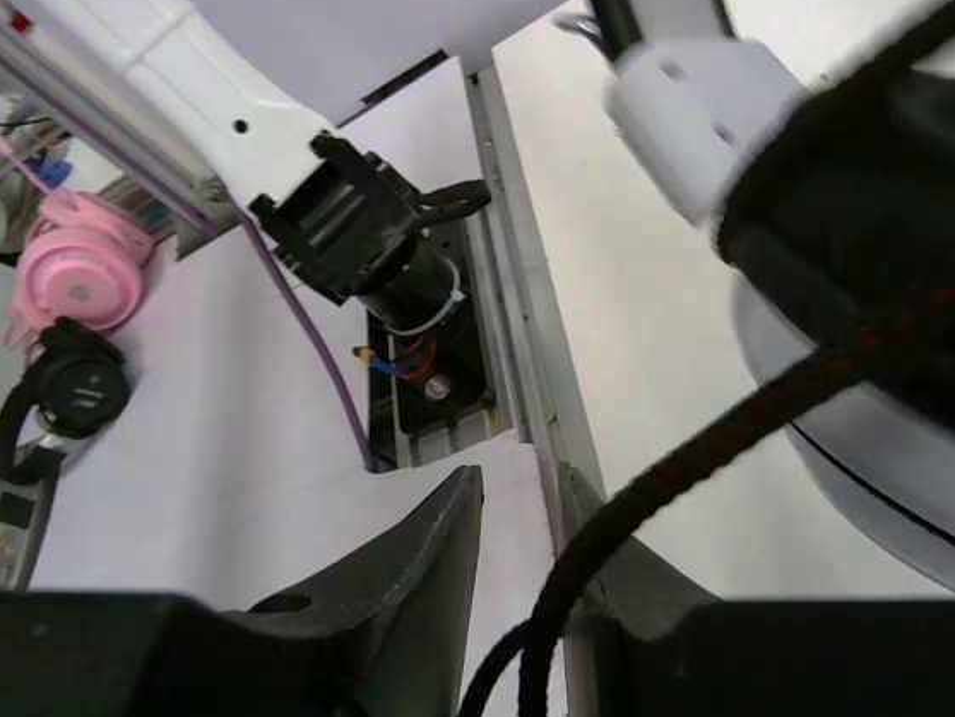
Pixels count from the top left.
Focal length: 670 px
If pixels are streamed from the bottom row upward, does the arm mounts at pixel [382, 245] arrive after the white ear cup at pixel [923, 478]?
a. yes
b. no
a
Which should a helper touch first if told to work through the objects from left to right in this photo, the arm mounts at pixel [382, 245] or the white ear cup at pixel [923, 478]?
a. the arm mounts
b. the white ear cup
a
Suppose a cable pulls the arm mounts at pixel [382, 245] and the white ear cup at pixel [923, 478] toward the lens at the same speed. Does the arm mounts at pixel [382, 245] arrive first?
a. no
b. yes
a
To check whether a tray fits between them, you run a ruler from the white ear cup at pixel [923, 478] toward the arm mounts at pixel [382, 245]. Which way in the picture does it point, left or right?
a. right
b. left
b
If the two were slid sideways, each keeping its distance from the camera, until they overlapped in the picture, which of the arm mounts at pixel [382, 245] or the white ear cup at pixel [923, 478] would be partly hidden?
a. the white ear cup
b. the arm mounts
b
